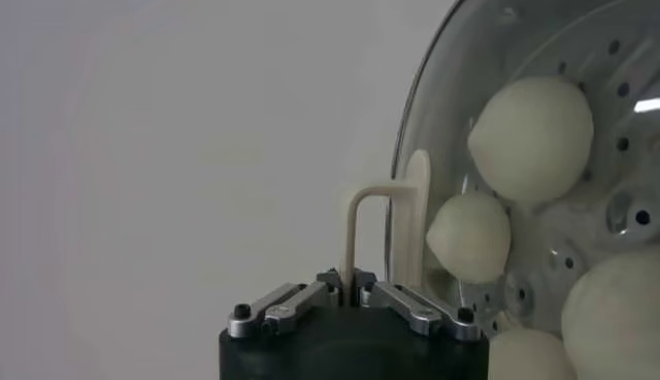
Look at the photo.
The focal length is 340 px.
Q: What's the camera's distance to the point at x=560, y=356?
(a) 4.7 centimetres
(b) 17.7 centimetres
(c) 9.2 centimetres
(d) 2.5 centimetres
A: b
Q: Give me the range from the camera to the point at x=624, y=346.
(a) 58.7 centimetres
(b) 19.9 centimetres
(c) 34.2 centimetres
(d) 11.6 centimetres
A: d
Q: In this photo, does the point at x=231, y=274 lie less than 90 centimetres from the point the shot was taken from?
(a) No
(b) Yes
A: b
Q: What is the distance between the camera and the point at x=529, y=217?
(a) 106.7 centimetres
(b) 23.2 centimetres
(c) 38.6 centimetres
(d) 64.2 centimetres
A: b
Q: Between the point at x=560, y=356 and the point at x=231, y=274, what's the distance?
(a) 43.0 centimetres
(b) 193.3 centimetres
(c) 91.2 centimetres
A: a
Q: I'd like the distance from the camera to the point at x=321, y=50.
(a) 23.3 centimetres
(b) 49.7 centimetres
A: b
